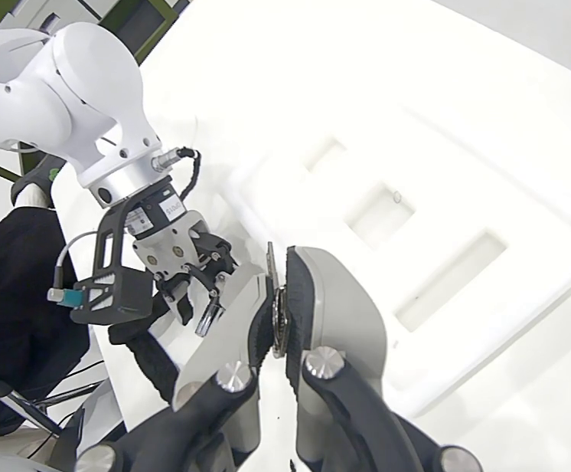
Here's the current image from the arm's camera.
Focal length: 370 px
<question>the depth at point 365,165?</question>
<answer>356 millimetres.</answer>
<question>Which object, point 265,0 or point 462,81, has more distance to the camera?</question>
<answer>Point 265,0.</answer>
<question>Which is closer: point 177,363, point 512,7?</question>
<answer>Point 177,363.</answer>
